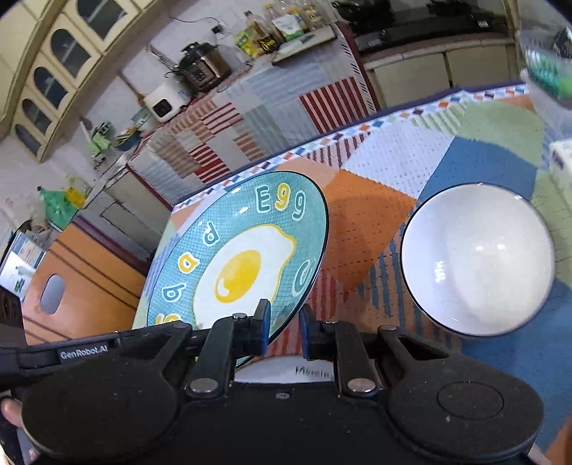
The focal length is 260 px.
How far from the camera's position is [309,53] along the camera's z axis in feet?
2.67

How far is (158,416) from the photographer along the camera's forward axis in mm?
43

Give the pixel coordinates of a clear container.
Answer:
(547,64)

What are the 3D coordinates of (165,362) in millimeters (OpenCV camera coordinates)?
(-33, 32, 65)

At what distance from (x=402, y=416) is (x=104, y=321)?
0.68 m

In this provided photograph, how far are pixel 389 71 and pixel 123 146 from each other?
5.375 ft

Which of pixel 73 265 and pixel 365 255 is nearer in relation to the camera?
pixel 365 255

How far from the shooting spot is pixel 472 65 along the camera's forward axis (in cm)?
68.7

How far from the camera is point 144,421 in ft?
0.13

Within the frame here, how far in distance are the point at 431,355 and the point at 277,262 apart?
0.424ft

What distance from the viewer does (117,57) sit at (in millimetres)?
1098

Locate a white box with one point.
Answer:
(561, 161)

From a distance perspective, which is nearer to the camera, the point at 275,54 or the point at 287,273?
the point at 287,273

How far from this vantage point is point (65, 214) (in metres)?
1.72

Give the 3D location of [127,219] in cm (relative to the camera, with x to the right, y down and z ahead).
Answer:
(-117.4, -22.6, 178.9)

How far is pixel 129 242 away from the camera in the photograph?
199.3 cm

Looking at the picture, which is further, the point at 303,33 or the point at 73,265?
the point at 303,33

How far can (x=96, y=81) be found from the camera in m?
1.20

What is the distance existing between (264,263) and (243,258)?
0.03 m
